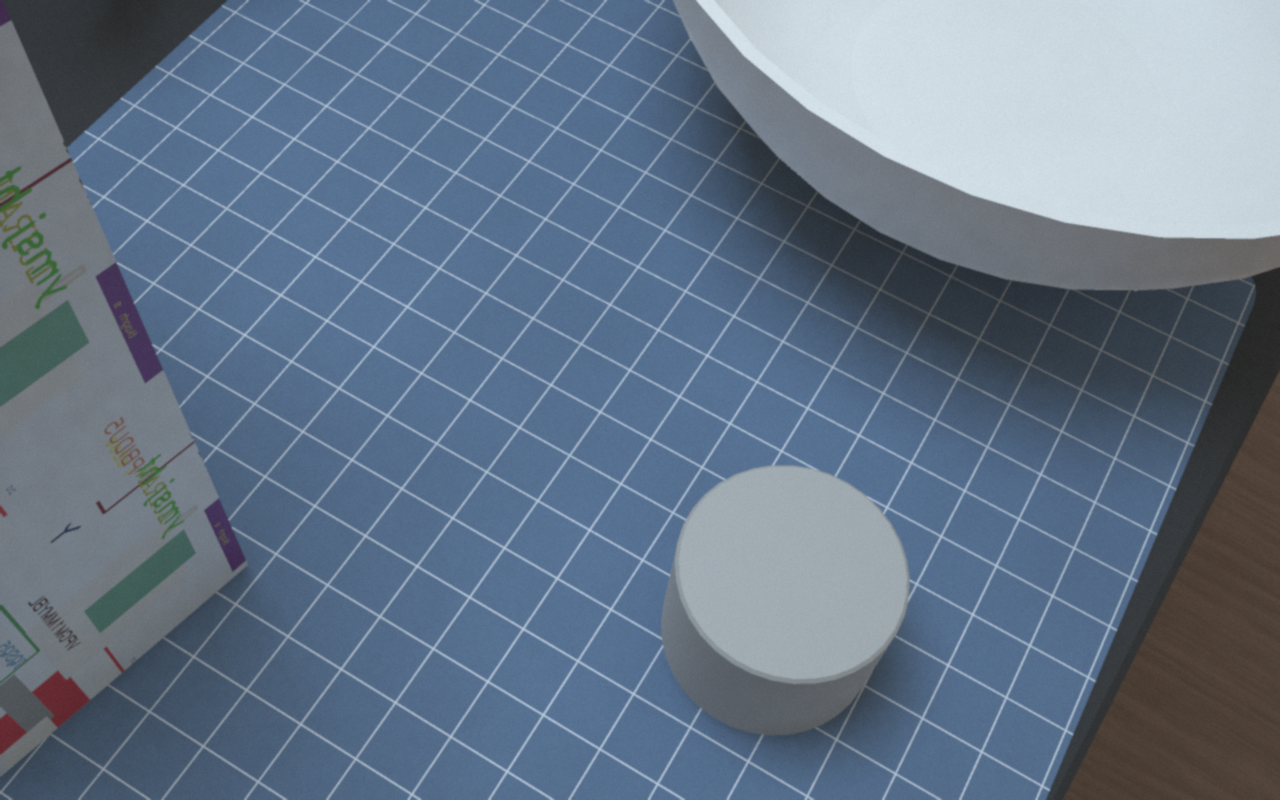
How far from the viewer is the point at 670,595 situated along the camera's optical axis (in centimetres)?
24.7

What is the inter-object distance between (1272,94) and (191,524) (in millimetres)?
266

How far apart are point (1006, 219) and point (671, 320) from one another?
0.275 ft

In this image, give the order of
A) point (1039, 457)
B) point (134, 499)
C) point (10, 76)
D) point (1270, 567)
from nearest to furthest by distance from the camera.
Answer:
point (10, 76), point (134, 499), point (1039, 457), point (1270, 567)

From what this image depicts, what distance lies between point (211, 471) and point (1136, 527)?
0.189 metres

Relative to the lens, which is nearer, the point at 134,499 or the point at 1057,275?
the point at 134,499

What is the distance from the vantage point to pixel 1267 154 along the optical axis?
320 mm

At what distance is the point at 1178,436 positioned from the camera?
29.6 cm

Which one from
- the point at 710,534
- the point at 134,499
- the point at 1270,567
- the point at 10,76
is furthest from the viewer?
the point at 1270,567

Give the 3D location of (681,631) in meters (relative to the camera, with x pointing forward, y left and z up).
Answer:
(0.243, -0.007, -0.041)

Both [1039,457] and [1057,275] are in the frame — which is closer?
[1057,275]

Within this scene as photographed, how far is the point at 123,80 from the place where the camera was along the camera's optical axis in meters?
0.326

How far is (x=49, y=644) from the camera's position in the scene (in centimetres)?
22.6

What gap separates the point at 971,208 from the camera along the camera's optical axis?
0.797 feet

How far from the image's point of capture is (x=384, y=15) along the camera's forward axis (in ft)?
1.122

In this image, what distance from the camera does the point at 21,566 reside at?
206mm

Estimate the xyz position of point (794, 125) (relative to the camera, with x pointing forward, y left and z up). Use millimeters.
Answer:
(255, -29, 51)

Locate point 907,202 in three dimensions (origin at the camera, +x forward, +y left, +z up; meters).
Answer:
(0.252, -0.049, 0.036)

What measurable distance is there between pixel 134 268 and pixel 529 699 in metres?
0.130

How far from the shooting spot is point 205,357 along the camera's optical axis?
28.8 cm

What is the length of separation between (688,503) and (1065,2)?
177 mm

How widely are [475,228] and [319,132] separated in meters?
0.046
